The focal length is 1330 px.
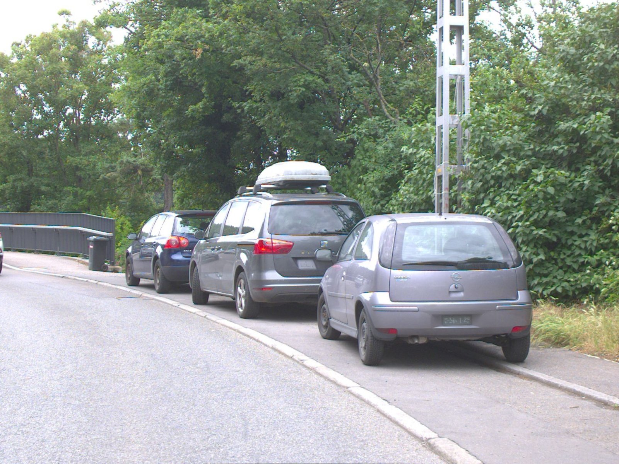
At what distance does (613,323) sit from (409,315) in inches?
96.1

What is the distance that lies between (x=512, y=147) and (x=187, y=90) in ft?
40.1

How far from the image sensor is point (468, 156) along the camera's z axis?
1731cm

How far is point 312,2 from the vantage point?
20.1 m

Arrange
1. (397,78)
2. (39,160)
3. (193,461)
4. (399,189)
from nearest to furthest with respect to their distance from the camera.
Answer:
(193,461), (399,189), (397,78), (39,160)

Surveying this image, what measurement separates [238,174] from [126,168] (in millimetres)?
20312

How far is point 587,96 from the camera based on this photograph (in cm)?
1574

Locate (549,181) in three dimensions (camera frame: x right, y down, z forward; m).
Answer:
(2.73, -0.57, 15.13)

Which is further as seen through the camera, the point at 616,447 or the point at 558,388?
the point at 558,388

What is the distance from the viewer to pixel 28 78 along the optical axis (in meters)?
49.3

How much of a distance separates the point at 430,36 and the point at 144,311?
8133 mm

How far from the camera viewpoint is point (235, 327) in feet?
56.2

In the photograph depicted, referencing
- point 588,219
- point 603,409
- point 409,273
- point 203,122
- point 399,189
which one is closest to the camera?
point 603,409

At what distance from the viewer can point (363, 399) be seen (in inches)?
420

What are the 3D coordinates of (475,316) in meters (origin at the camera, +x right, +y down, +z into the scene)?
(1.52, 0.77, 12.17)

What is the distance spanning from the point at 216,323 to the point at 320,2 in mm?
5644

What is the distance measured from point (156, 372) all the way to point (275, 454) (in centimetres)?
431

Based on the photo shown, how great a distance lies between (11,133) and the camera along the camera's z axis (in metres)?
49.7

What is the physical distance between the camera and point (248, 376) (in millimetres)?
12180

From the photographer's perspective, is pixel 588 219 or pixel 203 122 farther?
pixel 203 122

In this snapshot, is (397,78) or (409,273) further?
(397,78)

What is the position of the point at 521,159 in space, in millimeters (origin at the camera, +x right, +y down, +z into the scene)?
(2564, -865, 16024)

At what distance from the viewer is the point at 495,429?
29.3 feet
